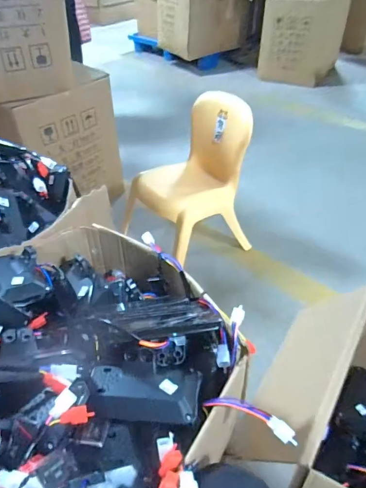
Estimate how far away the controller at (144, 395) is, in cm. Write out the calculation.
Edge pixels: (89, 392), (199, 399)
Real span ≈ 14.4 cm
Apparent span = √((199 - 89)² + (399 - 392)²) = 110 px
Focal length ≈ 370 px
Depth = focal length × real span / apparent span = 370 × 14.4 / 110 = 48.4 cm
